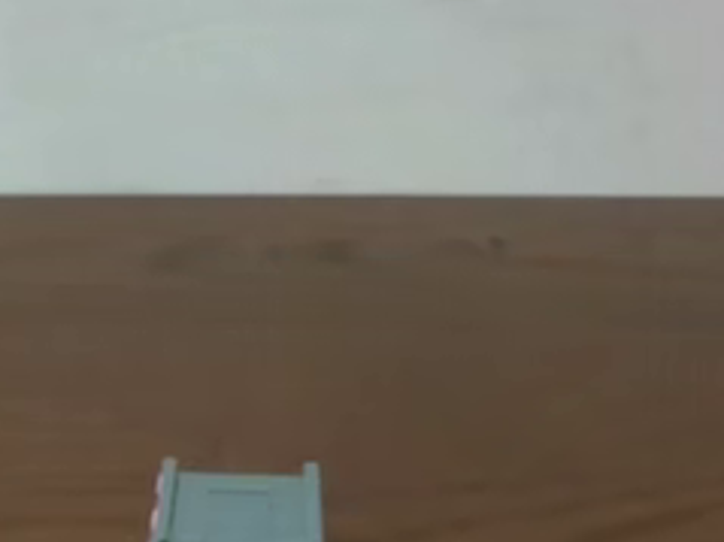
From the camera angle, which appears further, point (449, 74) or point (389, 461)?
point (449, 74)

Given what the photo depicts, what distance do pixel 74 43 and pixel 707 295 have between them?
369 mm

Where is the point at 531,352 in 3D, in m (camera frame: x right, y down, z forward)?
(0.077, 0.039, 0.478)

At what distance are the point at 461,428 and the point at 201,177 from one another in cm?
25.8

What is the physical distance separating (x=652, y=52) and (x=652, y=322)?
0.590 ft

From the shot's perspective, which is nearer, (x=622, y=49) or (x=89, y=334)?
(x=89, y=334)

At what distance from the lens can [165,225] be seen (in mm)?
563

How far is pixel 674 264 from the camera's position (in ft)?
1.885

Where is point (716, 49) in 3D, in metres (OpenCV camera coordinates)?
(0.202, -0.127, 0.615)

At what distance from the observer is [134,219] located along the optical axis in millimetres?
568

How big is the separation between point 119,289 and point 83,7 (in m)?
0.166

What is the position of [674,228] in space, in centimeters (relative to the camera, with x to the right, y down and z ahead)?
(18.0, -2.4, 61.7)

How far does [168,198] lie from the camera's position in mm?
599

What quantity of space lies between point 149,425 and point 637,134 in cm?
37.4

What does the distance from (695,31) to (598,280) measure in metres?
0.166

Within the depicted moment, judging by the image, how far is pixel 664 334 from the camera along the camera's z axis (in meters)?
0.505

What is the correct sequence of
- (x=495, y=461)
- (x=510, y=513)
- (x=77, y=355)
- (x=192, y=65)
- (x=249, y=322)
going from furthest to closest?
(x=192, y=65), (x=249, y=322), (x=77, y=355), (x=495, y=461), (x=510, y=513)

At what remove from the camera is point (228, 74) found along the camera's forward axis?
1.874ft

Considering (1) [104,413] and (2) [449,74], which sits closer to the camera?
(1) [104,413]

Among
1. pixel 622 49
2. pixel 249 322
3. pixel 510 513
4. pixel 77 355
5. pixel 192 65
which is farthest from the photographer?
pixel 622 49

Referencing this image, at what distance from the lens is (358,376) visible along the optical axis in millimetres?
445

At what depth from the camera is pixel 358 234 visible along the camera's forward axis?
57.7 centimetres

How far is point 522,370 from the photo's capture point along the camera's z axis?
0.464 meters
